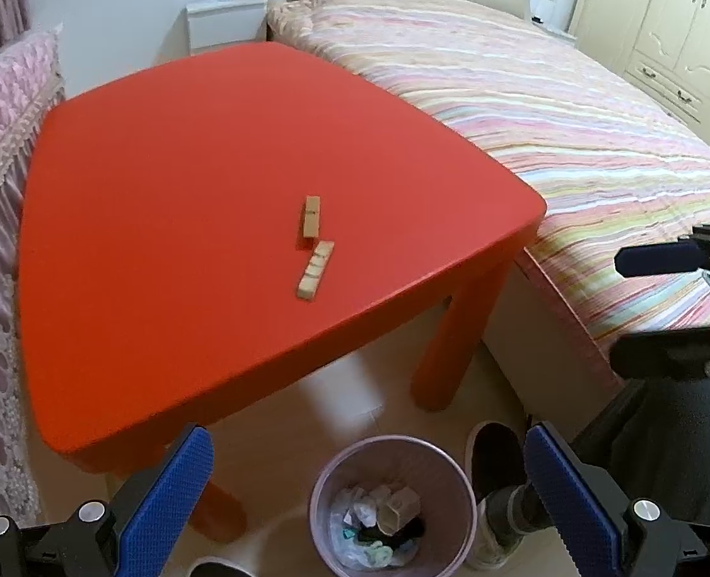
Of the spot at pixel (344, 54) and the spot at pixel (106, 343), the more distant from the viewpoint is the spot at pixel (344, 54).
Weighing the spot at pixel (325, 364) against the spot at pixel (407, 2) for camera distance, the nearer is the spot at pixel (325, 364).
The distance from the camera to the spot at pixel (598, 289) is 42.3 cm.
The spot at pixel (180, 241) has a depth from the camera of 30.1 cm.
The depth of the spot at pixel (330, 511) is 53.8 cm.
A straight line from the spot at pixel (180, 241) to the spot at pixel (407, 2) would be 170.1 cm long.
